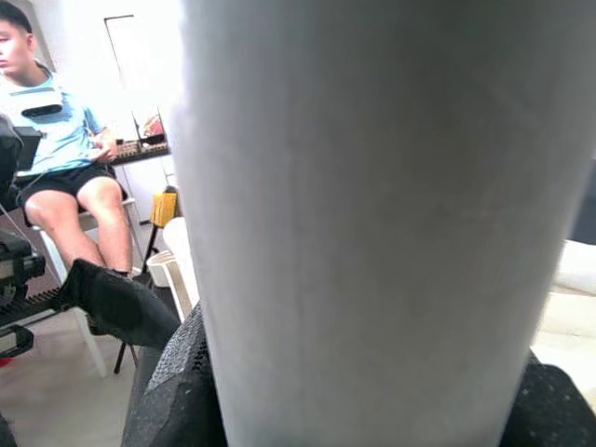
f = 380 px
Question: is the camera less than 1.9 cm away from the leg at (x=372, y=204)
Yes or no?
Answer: no

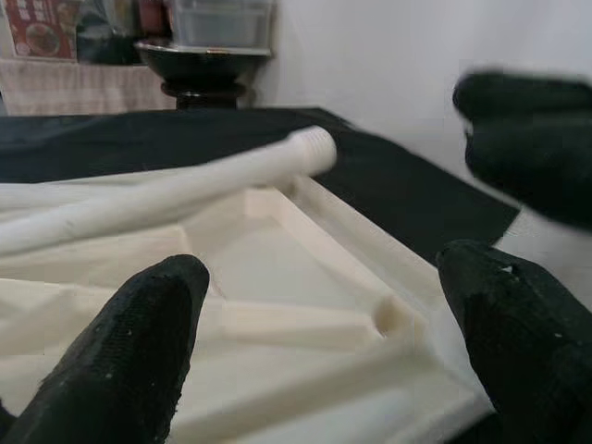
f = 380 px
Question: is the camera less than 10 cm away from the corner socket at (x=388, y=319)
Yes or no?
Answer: no

